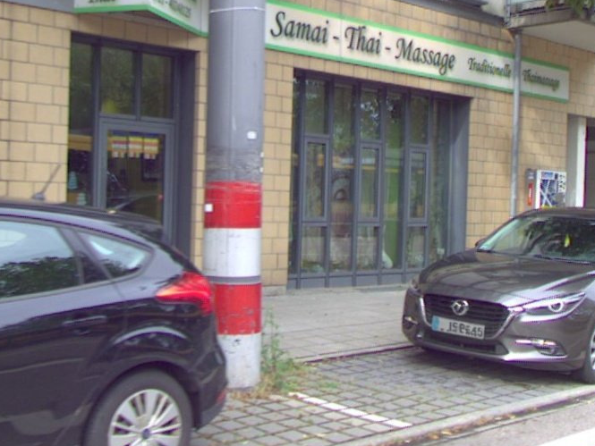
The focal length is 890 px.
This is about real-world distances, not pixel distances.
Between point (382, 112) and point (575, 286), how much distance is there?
6.52m

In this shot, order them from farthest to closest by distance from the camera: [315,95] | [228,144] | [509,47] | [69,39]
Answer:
[509,47] → [315,95] → [228,144] → [69,39]

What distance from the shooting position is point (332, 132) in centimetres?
1297

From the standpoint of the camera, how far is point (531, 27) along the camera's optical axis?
15.5 meters

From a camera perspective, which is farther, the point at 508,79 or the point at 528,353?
the point at 508,79

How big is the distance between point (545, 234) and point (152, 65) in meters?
5.62

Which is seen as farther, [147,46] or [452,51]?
[452,51]

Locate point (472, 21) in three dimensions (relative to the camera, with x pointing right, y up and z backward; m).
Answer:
(2.81, 3.16, -14.63)

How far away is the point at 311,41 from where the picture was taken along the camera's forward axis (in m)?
12.0

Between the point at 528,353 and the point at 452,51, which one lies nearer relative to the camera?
the point at 528,353

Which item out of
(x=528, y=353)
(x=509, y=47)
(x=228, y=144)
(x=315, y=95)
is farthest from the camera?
(x=509, y=47)

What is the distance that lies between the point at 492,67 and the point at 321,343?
25.9 ft

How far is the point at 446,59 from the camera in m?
14.1

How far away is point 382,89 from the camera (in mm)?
13783

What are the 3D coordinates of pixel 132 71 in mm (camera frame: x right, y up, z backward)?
(-2426, 2147, -12865)

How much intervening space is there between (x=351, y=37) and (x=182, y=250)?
8.31 metres

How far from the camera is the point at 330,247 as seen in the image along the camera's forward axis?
1327 cm

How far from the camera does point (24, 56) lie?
904cm

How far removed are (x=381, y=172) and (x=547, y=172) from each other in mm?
3668

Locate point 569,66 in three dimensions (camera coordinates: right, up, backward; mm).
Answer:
(4967, 2777, -16763)

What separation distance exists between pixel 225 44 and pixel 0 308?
741cm

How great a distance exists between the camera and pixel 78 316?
13.7 feet

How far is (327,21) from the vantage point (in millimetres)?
12177
